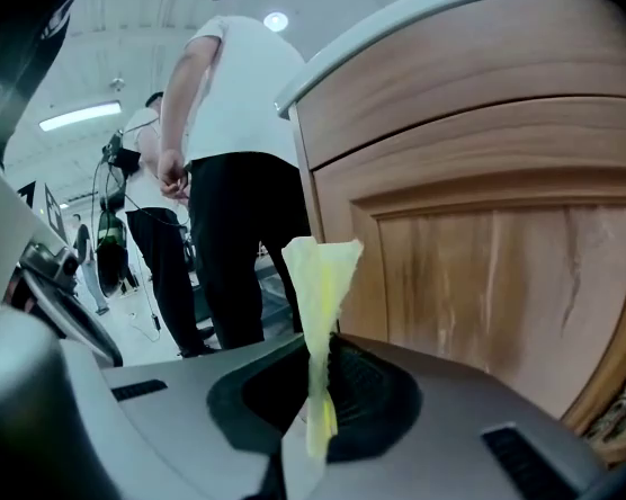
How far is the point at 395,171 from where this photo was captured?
3.62 inches

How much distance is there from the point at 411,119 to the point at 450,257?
0.084 meters

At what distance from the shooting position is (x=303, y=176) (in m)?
0.152

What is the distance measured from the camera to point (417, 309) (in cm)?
10.8

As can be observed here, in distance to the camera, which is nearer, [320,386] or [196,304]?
[320,386]

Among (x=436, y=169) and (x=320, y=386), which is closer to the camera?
(x=436, y=169)

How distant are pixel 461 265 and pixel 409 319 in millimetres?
57

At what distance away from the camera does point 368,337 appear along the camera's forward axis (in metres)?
0.143

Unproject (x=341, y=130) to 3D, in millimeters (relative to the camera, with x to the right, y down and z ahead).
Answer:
(20, -89, 109)

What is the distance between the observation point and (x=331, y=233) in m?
0.146

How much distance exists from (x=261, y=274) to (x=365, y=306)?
30.46 inches

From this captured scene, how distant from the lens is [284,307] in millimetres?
940

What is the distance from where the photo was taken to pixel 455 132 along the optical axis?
0.196ft

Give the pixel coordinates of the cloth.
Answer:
(320, 285)

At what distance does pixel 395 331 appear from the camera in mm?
125

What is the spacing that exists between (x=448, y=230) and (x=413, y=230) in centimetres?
2.2

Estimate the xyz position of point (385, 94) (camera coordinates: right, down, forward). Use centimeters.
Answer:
(4.4, -9.7, 7.7)

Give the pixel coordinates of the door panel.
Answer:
[491, 262]

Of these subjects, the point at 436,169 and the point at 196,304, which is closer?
the point at 436,169
